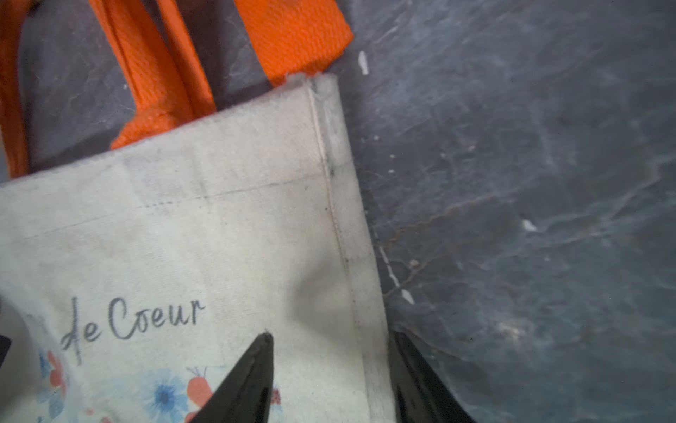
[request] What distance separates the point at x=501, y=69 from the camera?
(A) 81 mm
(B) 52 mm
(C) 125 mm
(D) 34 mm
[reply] A
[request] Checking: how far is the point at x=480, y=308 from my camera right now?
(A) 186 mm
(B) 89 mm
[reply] B
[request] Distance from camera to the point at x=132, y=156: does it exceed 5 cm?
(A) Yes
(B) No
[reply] A
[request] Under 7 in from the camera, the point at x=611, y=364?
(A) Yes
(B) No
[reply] A
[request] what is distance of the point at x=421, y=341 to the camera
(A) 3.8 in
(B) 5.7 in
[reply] A
